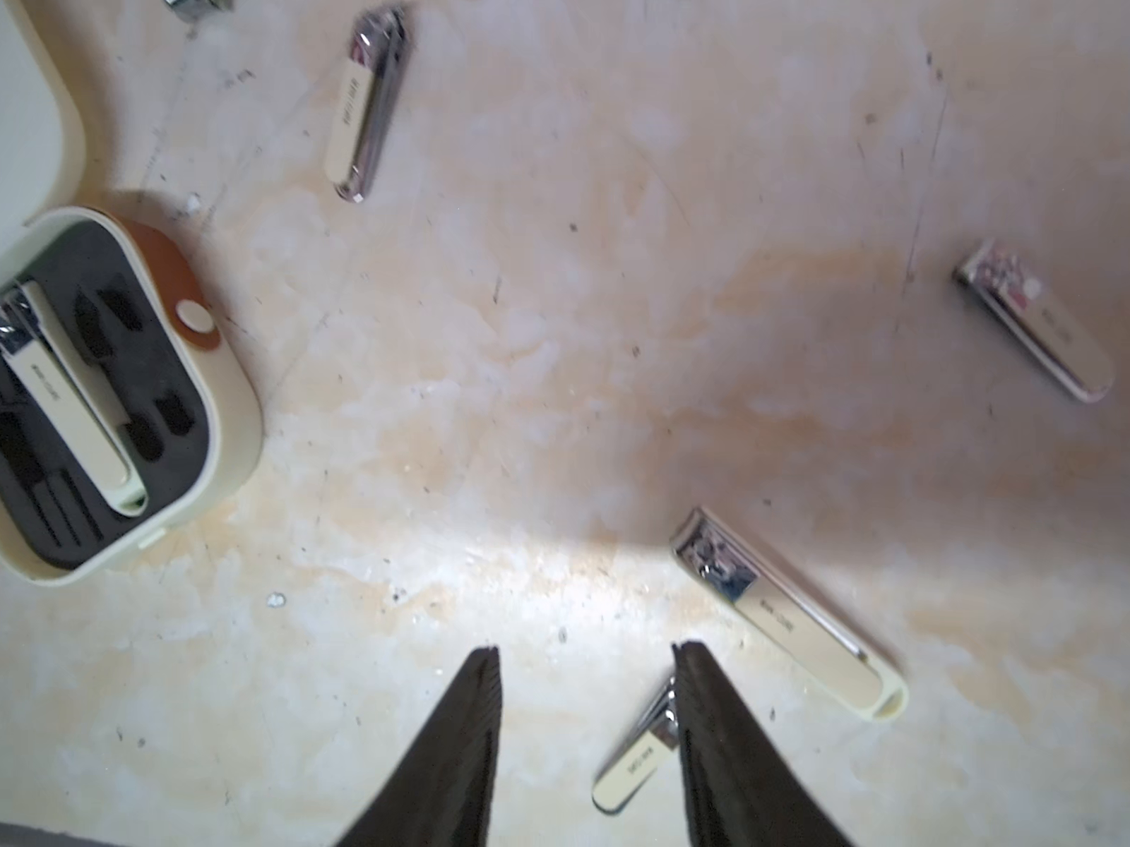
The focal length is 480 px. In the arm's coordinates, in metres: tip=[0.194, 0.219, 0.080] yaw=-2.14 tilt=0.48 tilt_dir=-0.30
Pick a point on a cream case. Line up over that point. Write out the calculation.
Cream case: at (34, 507)
Going straight down, the gripper lands at: (607, 572)
Gap right in the image ≈ -0.215 m
Gap up in the image ≈ 0.018 m
Image right, in the arm's axes = (cos(yaw), sin(yaw)) = (cos(-2.14), sin(-2.14)) = (-0.539, -0.842)
Image up, in the arm's axes = (-sin(yaw), cos(yaw)) = (0.842, -0.539)
Move = gap right × image right + gap up × image up = -0.215 × (-0.539, -0.842) + 0.018 × (0.842, -0.539) = (0.131, 0.171) m
New position = tip + move = (0.194, 0.219) + (0.131, 0.171) = (0.325, 0.390) m
Length of the move = √(0.131² + 0.171²) = 0.215 m
Lined up before the move (within 0.02 m)? 0.215 ≥ 0.02, so no
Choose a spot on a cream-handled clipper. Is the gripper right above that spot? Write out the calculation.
Cream-handled clipper: at (67, 386)
Going straight down, the gripper lands at: (607, 572)
Gap right in the image ≈ -0.192 m
Gap up in the image ≈ 0.060 m
Image right, in the arm's axes = (cos(yaw), sin(yaw)) = (cos(-2.14), sin(-2.14)) = (-0.539, -0.842)
Image up, in the arm's axes = (-sin(yaw), cos(yaw)) = (0.842, -0.539)
Move = gap right × image right + gap up × image up = -0.192 × (-0.539, -0.842) + 0.060 × (0.842, -0.539) = (0.154, 0.129) m
New position = tip + move = (0.194, 0.219) + (0.154, 0.129) = (0.348, 0.348) m
Length of the move = √(0.154² + 0.129²) = 0.201 m
Lined up (within 0.02 m)? 0.201 ≥ 0.02, so no
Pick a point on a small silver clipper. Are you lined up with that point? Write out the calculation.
Small silver clipper: at (378, 48)
Going straight down, the gripper lands at: (607, 572)
Gap right in the image ≈ -0.077 m
Gap up in the image ≈ 0.167 m
Image right, in the arm's axes = (cos(yaw), sin(yaw)) = (cos(-2.14), sin(-2.14)) = (-0.539, -0.842)
Image up, in the arm's axes = (-sin(yaw), cos(yaw)) = (0.842, -0.539)
Move = gap right × image right + gap up × image up = -0.077 × (-0.539, -0.842) + 0.167 × (0.842, -0.539) = (0.182, -0.025) m
New position = tip + move = (0.194, 0.219) + (0.182, -0.025) = (0.376, 0.194) m
Length of the move = √(0.182² + (-0.025)²) = 0.184 m
Lined up (within 0.02 m)? 0.184 ≥ 0.02, so no
